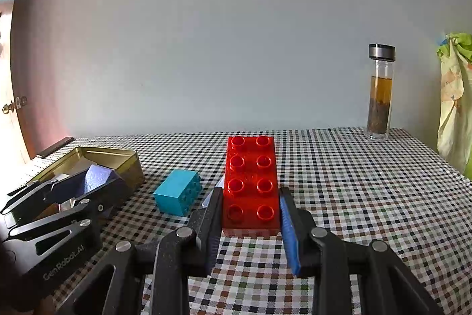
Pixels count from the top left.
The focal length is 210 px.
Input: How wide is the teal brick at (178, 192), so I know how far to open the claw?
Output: 4.9 centimetres
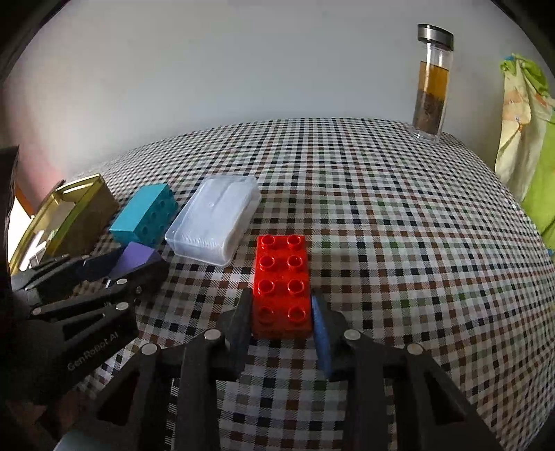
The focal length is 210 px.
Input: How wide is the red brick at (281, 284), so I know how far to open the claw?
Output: 3.1 centimetres
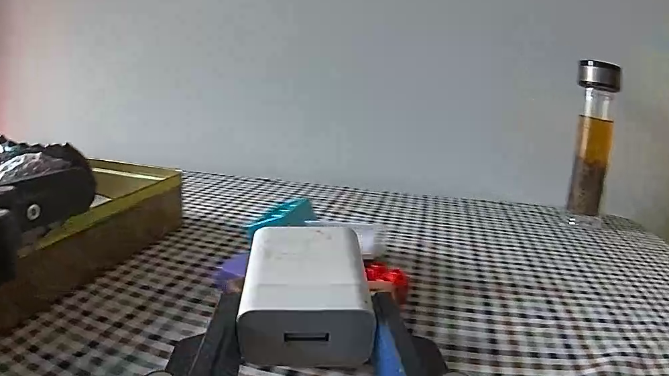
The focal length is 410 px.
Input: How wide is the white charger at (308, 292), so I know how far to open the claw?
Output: 3.4 centimetres
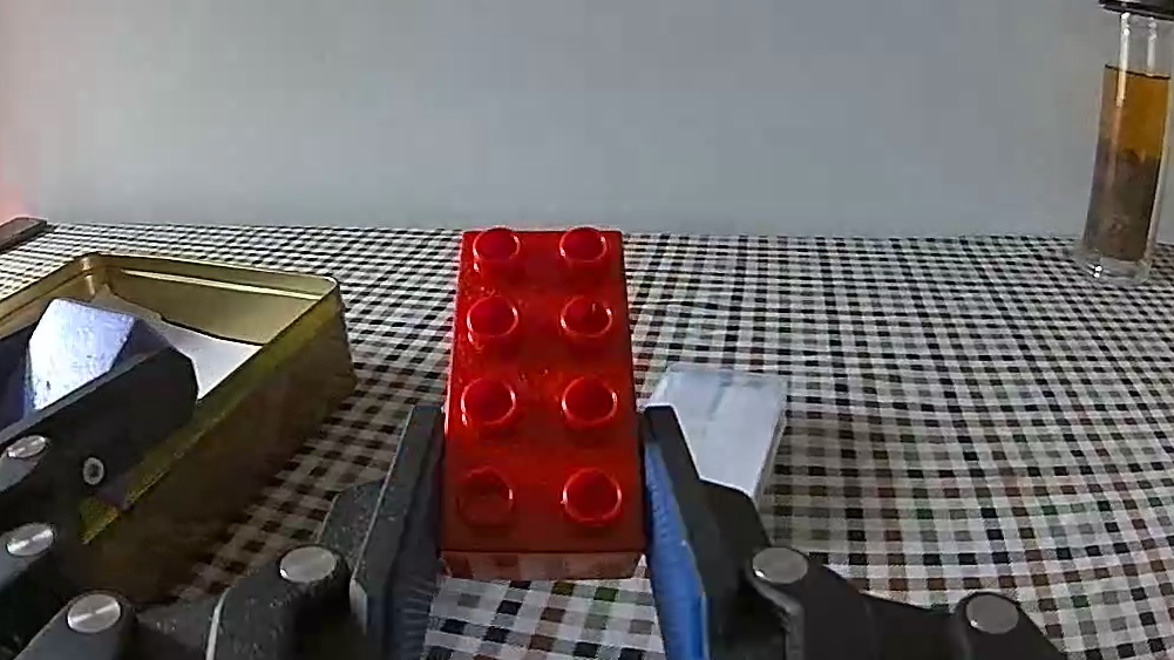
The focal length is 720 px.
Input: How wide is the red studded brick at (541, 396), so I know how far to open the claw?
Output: 3.0 centimetres
